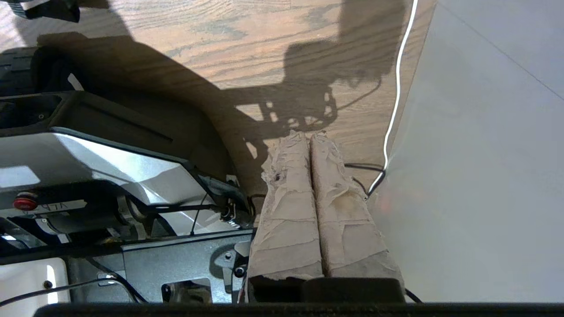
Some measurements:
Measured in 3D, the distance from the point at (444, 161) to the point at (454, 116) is 10.2 centimeters.
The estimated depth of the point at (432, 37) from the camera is 55.4 centimeters.
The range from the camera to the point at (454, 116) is 52.8 centimeters.
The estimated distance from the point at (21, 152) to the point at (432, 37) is 68.4 centimeters.
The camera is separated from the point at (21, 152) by 33.8 centimeters.
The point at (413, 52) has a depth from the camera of 59.4 centimeters.
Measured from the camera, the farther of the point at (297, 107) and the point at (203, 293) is the point at (297, 107).
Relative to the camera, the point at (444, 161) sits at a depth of 58.3 centimeters.
